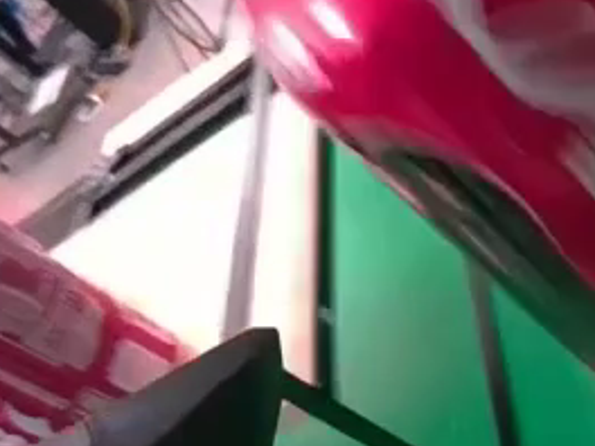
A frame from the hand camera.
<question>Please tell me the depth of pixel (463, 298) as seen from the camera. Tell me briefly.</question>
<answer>It's roughly 0.422 m from the lens.</answer>
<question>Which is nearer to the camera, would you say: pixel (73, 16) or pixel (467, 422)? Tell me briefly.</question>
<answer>Pixel (467, 422) is nearer.</answer>
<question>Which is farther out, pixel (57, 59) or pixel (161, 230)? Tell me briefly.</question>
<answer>Pixel (57, 59) is more distant.</answer>
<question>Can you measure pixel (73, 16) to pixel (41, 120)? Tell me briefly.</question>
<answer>The distance is about 0.657 m.</answer>
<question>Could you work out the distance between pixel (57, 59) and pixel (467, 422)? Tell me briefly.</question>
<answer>Roughly 4.855 m in a straight line.</answer>
